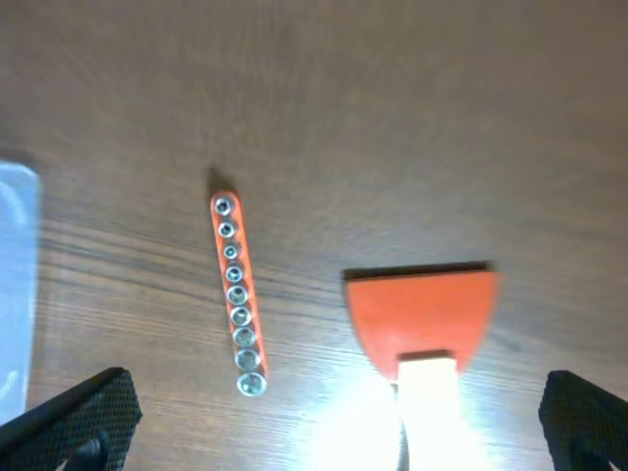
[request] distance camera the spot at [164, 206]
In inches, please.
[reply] 9.8 inches
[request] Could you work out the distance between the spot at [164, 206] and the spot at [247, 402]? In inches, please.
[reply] 5.4 inches
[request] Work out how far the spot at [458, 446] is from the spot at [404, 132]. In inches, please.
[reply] 8.8 inches
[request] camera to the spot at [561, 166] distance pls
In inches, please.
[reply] 10.3 inches
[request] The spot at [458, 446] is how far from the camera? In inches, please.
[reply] 11.7 inches
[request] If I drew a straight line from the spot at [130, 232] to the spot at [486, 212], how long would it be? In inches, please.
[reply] 8.5 inches
